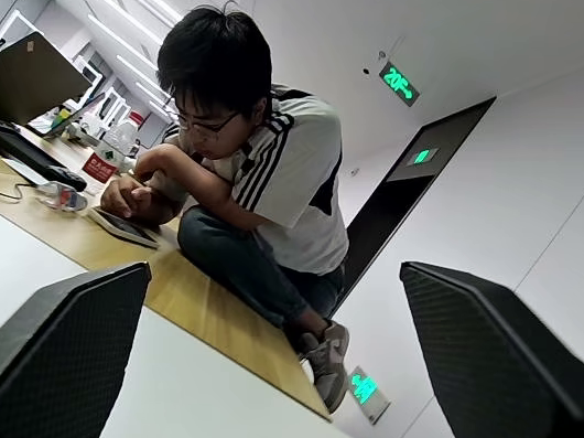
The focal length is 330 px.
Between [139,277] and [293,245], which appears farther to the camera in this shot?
[293,245]

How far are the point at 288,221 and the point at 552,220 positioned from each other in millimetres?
1215

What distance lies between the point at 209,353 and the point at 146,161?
612 mm

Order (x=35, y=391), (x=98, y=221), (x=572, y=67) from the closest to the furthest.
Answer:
(x=35, y=391)
(x=98, y=221)
(x=572, y=67)

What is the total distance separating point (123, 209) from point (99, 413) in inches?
28.04

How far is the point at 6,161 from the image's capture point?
22.00 inches

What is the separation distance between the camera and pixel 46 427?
55 mm

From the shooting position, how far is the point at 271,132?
0.73 m

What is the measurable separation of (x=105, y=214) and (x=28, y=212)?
0.730 feet

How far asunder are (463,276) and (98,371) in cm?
8.6

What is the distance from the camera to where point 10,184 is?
48.3 centimetres

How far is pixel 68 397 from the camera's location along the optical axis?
6.1 centimetres

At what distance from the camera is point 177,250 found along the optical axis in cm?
78.3

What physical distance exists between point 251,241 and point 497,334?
2.495 ft

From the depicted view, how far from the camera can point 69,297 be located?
0.214ft

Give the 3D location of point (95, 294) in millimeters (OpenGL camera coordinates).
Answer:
(-43, -16, -71)

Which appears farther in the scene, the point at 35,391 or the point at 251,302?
the point at 251,302

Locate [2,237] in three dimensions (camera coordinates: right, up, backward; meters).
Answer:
(-0.297, -0.019, -0.332)

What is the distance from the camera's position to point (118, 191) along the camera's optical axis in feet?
2.35

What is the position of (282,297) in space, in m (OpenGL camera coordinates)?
(-0.023, -0.192, -0.802)

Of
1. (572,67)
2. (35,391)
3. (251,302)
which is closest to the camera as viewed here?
(35,391)

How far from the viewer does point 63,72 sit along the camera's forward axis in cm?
82.2

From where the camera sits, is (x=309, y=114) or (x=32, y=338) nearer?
(x=32, y=338)
